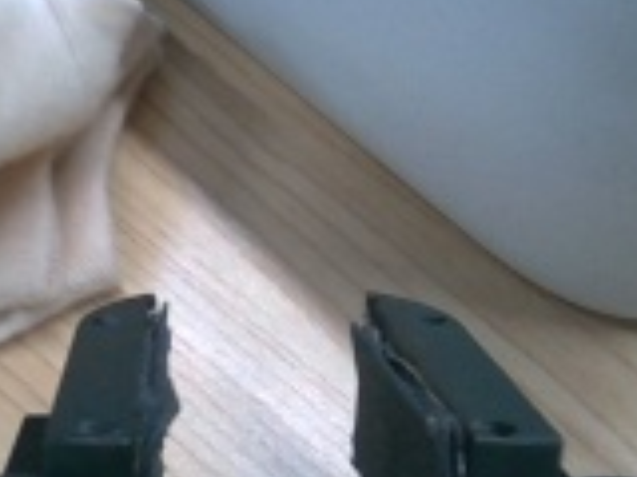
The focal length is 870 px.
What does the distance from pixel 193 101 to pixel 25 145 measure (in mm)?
40

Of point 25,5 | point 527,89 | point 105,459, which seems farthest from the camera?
point 25,5

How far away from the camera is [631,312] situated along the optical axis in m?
0.138

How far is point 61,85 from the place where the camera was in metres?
0.146

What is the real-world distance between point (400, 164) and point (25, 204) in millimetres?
65

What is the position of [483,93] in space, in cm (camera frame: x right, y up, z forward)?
(2.2, 1.9, 12.4)

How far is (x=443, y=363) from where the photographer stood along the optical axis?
8.6cm

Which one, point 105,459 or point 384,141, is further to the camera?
point 384,141

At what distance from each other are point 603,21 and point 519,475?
0.052 m

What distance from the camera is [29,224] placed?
14.4 centimetres

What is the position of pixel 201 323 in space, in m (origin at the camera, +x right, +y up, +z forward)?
(-0.020, -0.014, 0.144)

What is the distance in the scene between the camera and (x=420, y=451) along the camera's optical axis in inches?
3.13

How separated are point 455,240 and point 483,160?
24mm

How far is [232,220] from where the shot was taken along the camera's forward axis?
0.516 ft

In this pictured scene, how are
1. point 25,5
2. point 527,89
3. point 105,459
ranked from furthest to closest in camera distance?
point 25,5 > point 527,89 > point 105,459

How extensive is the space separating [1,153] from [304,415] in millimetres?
67

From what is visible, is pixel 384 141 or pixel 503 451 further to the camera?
pixel 384 141

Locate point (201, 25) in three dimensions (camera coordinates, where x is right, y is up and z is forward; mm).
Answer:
(-26, 45, 189)

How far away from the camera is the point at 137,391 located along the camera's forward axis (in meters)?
0.076

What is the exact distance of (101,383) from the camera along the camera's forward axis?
78 mm

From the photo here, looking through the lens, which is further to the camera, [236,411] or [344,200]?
[344,200]

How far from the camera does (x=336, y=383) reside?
138 millimetres
